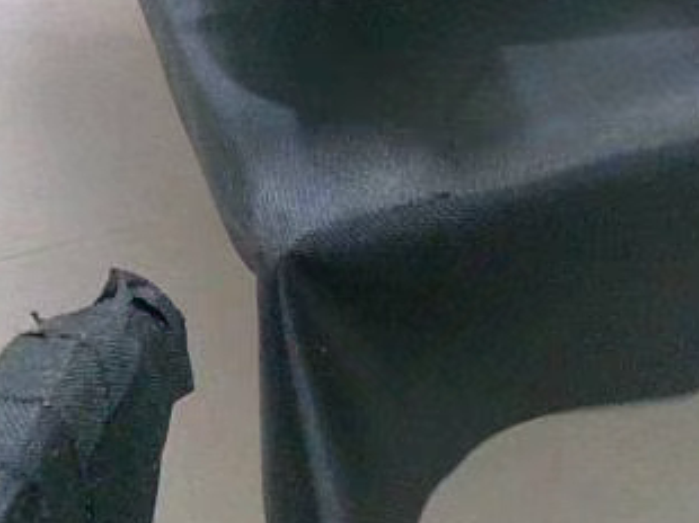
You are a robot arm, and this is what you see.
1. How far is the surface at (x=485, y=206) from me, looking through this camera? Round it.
20 centimetres
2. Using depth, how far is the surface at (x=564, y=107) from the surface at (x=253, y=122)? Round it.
7 centimetres
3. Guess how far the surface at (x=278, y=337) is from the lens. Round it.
19 centimetres
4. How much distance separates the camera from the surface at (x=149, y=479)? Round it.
10 centimetres
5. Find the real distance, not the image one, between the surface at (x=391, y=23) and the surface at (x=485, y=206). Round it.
5 centimetres
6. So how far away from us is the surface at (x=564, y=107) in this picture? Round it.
21 centimetres
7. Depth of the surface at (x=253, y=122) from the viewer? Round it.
20 centimetres
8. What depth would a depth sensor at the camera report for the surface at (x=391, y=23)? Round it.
22 centimetres
